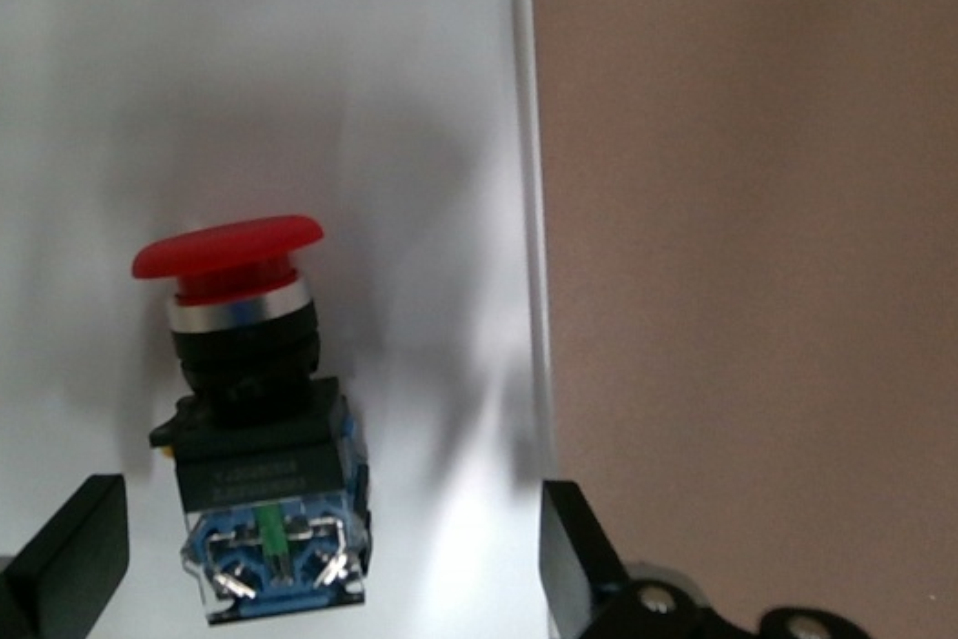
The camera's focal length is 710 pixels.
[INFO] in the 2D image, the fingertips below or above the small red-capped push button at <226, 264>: below
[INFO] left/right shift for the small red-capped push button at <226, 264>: 2.2 cm left
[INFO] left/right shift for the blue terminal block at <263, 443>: 1.5 cm left
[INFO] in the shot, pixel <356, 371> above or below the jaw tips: above
